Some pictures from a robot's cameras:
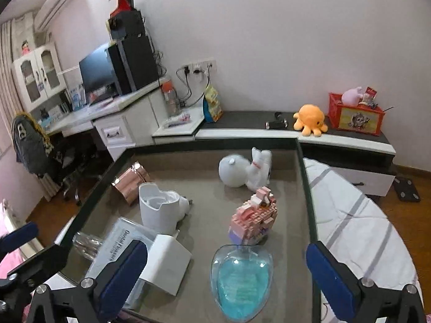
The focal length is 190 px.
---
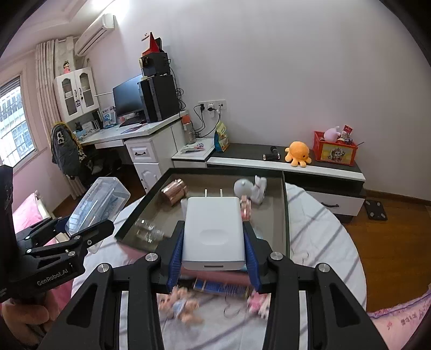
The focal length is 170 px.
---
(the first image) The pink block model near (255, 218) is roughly 6 centimetres across.
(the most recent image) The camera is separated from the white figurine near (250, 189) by 33 centimetres.
